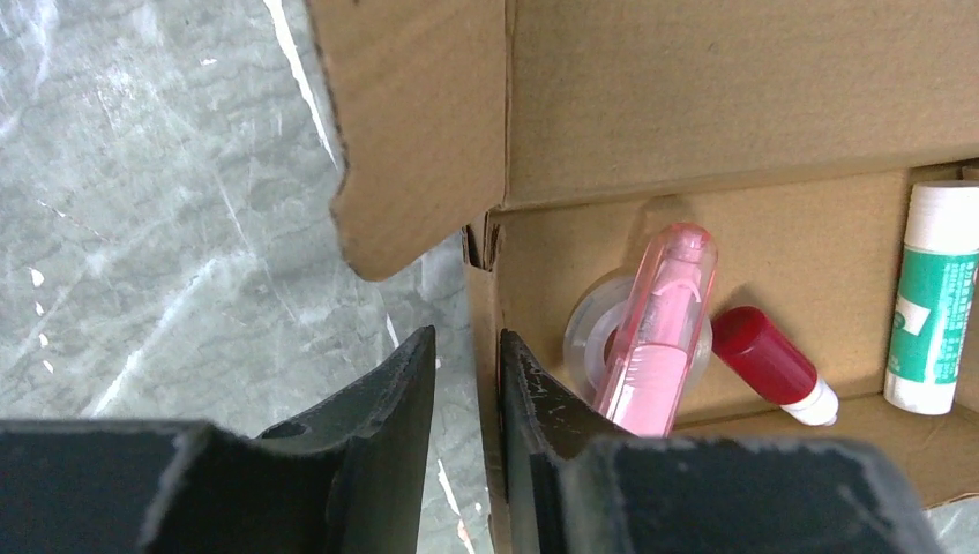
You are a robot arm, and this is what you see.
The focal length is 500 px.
From the camera's viewpoint, should the green glue stick located at column 936, row 285 be moved right or left to close the sideways gap to the tape roll located at column 596, row 317?
left
If a flashlight at the green glue stick located at column 936, row 285 were aimed straight at the tape roll located at column 596, row 317, which way across the photo would its beam point, left or right?
left
